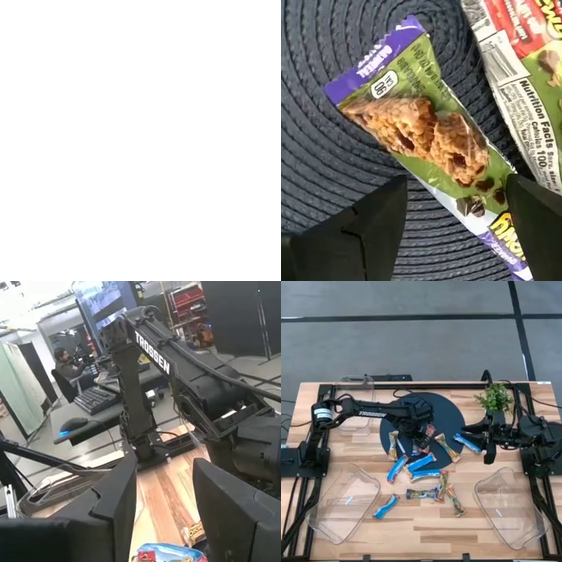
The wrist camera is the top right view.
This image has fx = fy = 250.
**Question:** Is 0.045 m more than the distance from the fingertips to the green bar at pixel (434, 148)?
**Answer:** Yep

